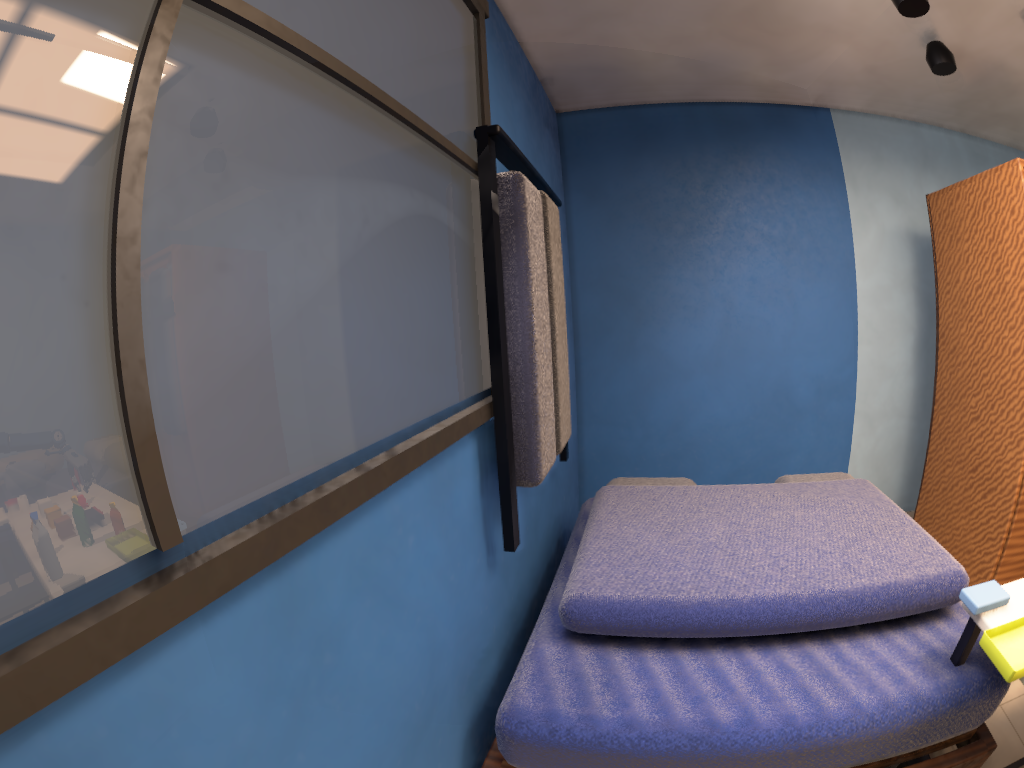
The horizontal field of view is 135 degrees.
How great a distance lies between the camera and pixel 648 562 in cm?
116.5

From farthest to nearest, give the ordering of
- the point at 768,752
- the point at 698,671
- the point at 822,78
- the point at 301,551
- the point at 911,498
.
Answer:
the point at 911,498
the point at 822,78
the point at 698,671
the point at 768,752
the point at 301,551

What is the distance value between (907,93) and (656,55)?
1585 mm

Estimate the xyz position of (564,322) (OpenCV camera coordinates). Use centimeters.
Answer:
(17.7, -20.8, 145.7)

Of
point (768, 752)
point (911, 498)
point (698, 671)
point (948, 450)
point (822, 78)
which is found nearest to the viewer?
point (768, 752)

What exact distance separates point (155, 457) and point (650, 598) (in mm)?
1091

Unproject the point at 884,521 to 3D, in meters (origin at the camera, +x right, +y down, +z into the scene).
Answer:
(1.301, 0.480, 1.077)

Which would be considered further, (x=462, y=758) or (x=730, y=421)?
(x=730, y=421)

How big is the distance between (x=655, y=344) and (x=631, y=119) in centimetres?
138.0

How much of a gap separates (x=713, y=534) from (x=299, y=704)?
1265 millimetres

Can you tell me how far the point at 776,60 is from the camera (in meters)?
1.47

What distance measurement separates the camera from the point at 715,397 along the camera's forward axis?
7.714ft

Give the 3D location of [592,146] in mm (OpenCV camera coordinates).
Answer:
(483, -1426, 2322)

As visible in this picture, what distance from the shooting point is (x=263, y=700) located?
14.91 inches

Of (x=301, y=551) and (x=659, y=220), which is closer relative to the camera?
(x=301, y=551)

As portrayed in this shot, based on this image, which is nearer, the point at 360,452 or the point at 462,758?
the point at 360,452

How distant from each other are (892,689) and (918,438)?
2.23 metres

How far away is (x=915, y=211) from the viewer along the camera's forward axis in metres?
1.74

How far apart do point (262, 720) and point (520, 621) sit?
120.6cm

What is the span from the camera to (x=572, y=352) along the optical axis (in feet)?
8.22

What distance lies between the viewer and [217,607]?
35.4cm

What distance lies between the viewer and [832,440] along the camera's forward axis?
215.3cm

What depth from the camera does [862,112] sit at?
1.73 m
